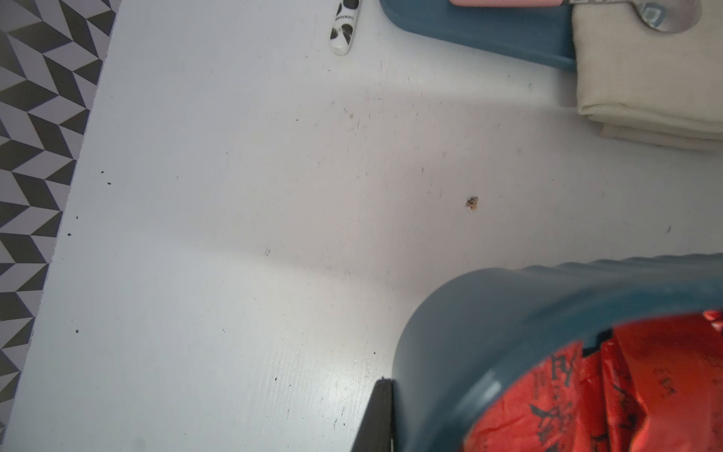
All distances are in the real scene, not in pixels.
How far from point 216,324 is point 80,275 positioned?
13.3 centimetres

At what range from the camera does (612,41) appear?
17.6 centimetres

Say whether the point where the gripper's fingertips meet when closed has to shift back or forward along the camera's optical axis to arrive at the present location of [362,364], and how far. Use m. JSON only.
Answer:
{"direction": "forward", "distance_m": 0.098}

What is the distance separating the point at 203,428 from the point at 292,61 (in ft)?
0.95

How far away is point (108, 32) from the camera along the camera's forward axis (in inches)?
9.45

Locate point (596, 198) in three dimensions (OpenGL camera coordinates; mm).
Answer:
(168, 24, -189)

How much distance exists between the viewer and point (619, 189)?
18.8 centimetres

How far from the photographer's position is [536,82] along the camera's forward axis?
19.9 centimetres

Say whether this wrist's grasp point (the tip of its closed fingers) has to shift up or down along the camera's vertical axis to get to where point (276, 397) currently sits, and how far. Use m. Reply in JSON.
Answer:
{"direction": "down", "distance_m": 0.069}

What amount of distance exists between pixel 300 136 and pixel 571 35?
223 mm

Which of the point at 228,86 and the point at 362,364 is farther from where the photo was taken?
the point at 228,86

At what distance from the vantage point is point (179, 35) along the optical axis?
233 mm

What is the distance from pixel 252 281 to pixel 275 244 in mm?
33

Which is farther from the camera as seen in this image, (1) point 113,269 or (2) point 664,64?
(1) point 113,269

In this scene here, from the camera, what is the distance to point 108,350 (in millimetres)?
211

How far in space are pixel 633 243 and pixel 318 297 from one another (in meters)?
0.24

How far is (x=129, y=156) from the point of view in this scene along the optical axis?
22.7 cm

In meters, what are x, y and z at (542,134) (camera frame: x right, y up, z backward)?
(0.132, 0.071, -0.195)

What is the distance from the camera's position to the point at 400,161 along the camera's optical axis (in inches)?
7.98

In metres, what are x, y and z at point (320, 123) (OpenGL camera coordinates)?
(-0.042, 0.085, -0.211)

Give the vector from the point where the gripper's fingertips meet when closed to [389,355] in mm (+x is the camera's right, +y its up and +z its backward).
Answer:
(14, -36, -97)

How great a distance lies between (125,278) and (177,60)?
187 mm

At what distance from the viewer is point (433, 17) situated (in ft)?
0.67

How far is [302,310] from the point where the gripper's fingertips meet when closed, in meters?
0.12
